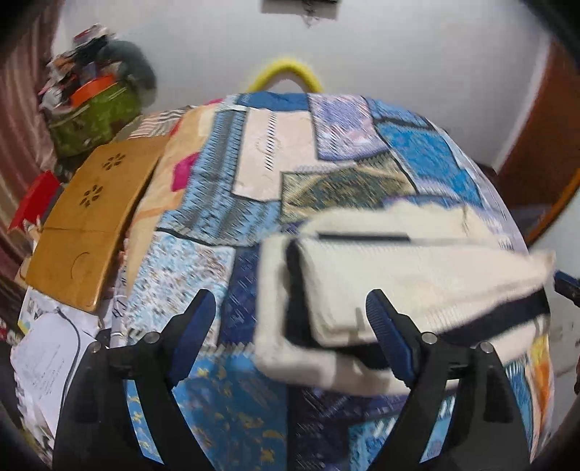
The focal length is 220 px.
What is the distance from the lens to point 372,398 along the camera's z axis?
0.470 feet

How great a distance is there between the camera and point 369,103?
54.9cm

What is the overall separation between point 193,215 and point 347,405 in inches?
12.07

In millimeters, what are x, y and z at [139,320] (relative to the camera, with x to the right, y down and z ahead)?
(-176, 101, 201)

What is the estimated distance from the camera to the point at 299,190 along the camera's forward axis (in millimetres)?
416

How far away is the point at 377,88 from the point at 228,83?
0.943 m

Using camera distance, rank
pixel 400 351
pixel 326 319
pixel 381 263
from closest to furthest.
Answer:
1. pixel 400 351
2. pixel 326 319
3. pixel 381 263

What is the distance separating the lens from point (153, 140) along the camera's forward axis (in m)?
0.526

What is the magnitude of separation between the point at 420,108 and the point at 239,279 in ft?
5.520

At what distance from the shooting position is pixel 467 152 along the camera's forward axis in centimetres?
146.2

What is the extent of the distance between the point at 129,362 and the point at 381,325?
0.339 ft

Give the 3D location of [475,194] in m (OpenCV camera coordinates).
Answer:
(0.467, -0.100, 0.410)

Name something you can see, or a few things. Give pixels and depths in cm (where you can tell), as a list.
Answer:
- wooden lap tray (87, 221)
- green bag (94, 120)
- yellow hoop (286, 73)
- blue patchwork bedspread (254, 181): 41.6 cm

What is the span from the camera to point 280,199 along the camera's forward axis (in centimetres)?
40.5

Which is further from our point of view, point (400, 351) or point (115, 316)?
point (115, 316)

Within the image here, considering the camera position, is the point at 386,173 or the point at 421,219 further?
the point at 386,173

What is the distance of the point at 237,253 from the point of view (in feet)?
0.956

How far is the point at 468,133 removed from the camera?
1302 millimetres
